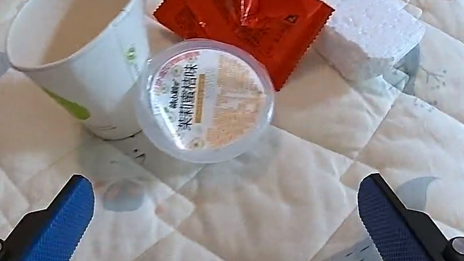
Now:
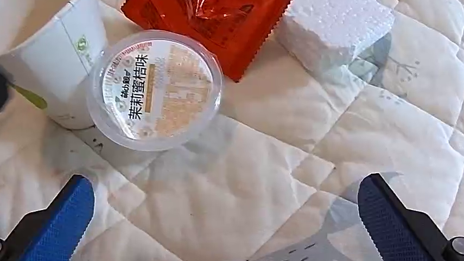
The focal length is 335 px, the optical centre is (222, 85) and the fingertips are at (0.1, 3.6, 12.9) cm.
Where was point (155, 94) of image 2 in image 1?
[205, 104]
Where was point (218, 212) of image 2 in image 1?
[273, 220]
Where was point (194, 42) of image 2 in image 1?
[241, 51]
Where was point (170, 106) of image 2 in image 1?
[221, 116]
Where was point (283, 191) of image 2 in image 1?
[334, 197]
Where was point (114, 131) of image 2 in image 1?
[165, 143]
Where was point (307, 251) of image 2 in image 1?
[363, 253]
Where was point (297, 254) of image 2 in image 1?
[354, 257]
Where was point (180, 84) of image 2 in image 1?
[231, 95]
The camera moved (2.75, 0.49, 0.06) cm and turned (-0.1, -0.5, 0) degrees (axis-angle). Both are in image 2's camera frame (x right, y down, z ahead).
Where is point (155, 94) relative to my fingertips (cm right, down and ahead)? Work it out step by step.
Match in image 1: (205, 104)
Lens distortion: small
Corrected for the turn = (205, 104) rotated by (0.1, 0.5, 0) degrees = (208, 103)
Parallax in x = 208 - 155 = 53 px
Pixels from centre = 208 - 222 = -14 px
Depth = (focal length * move right - pixels from centre * move ahead) / parallax = (335 * 2.75 - (-14) * 0.06) / 53 = (921.25 - (-0.84)) / 53 = 922.09 / 53 = 17.4 cm
Right of the camera = (x - centre x) * depth / focal length = (155 - 222) * 17.4 / 335 = -3.5 cm
Down from the camera = (y - centre y) * depth / focal length = (94 - 85) * 17.4 / 335 = 0.5 cm
Offset = (right, down, depth) - fingertips = (-3.5, 0.5, 17.4) - (0.1, 3.6, 12.9) = (-3.6, -3.1, 4.5) cm
Would closing now pinch that exact spot? no
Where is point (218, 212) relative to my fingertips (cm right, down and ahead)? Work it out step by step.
Match in image 1: (273, 220)
Lens distortion: noticeable, but triangulation still works here
Corrected for the turn = (273, 220) rotated by (0.1, 0.5, 0) degrees = (276, 220)
Parallax in x = 276 - 218 = 58 px
Pixels from centre = 276 - 222 = 54 px
Depth = (focal length * move right - pixels from centre * move ahead) / parallax = (335 * 2.75 - 54 * 0.06) / 58 = (921.25 - 3.24) / 58 = 918.01 / 58 = 15.8 cm
Right of the camera: about -0.2 cm
Down from the camera: about 6.3 cm
Offset = (right, down, depth) - fingertips = (-0.2, 6.3, 15.8) - (0.1, 3.6, 12.9) = (-0.3, 2.7, 2.9) cm
Would closing now pinch that exact spot? no
